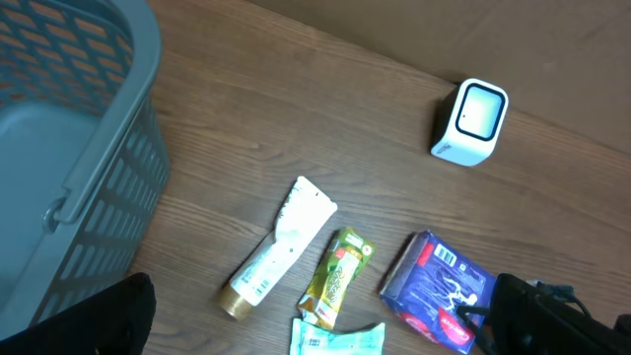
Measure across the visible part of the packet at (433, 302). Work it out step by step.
Actual size ≈ 12.5 cm
Edges: (415, 329), (466, 258)
Size in the image = √((466 − 415)² + (329 − 258)²) = 87 px
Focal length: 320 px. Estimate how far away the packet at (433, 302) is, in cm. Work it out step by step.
Distance from the camera = focal length × actual size ÷ size in the image = 320 × 12.5 ÷ 87 = 46.0 cm
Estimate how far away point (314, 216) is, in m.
0.47
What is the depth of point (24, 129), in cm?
42.2
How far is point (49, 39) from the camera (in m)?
0.30
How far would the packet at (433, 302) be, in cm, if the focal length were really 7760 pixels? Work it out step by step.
Distance from the camera = focal length × actual size ÷ size in the image = 7760 × 12.5 ÷ 87 = 1114.9 cm
